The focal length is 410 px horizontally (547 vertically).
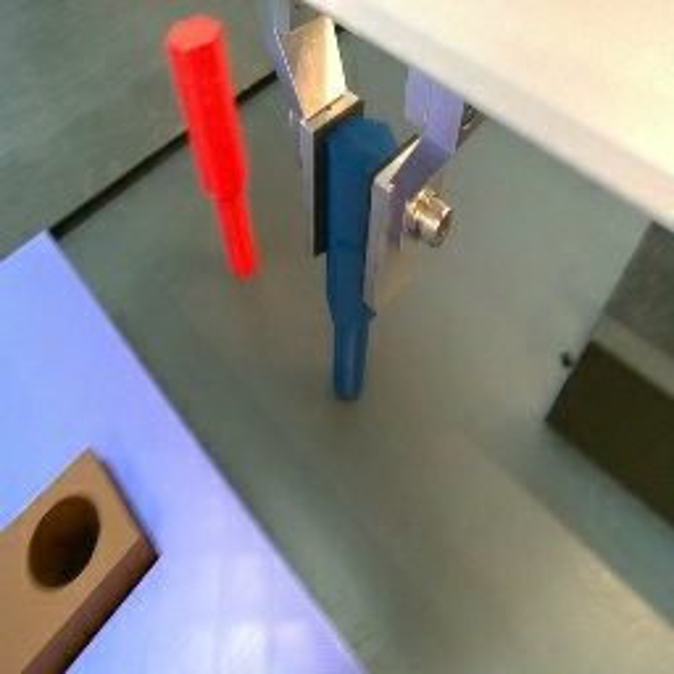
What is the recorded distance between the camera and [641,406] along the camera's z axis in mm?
149

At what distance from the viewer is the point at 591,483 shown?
0.175m

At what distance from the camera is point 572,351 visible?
205 mm

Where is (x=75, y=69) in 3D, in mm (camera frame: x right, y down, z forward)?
(-163, -130, 261)

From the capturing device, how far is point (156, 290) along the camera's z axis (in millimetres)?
238

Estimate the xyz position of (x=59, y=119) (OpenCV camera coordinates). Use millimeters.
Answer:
(-170, -104, 258)

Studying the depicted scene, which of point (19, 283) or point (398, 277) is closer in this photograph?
point (398, 277)

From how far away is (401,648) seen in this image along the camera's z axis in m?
0.150

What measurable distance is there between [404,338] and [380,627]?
4.08 inches

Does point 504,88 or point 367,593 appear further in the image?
point 367,593

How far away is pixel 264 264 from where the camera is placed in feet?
0.799

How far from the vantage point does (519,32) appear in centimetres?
6.3

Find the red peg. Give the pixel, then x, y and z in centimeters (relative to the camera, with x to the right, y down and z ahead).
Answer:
(217, 148), at (-5.1, -6.5, 18.6)

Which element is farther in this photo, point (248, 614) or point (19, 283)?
point (19, 283)

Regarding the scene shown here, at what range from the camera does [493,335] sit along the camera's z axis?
0.696 feet

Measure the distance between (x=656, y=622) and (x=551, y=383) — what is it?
79 millimetres

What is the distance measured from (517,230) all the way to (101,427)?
9.06 inches

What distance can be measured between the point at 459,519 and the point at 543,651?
0.044m
